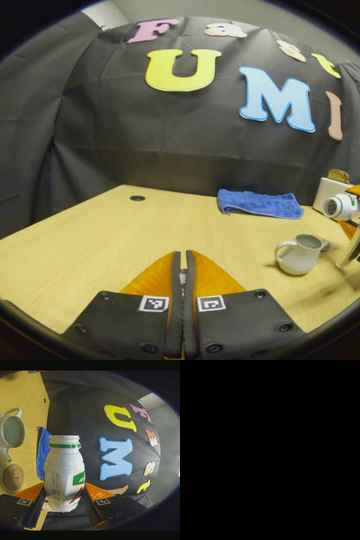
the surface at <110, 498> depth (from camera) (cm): 8
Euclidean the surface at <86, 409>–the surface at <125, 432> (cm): 35
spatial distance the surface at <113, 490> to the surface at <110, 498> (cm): 59
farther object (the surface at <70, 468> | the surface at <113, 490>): surface at <113, 490>
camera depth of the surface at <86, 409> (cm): 57
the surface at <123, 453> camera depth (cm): 61
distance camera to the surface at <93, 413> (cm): 58
